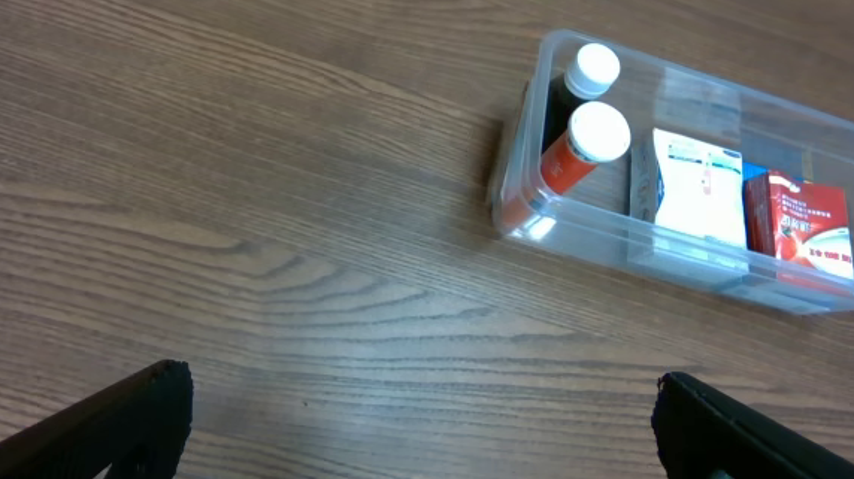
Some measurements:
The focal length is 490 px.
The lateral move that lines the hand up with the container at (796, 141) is two hundred ninety-six millimetres to the right.
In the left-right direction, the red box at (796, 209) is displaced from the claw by two hundred eighty-six millimetres to the right.
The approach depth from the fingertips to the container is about two hundred ninety-seven millimetres.
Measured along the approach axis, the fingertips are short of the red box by two hundred sixty-one millimetres.
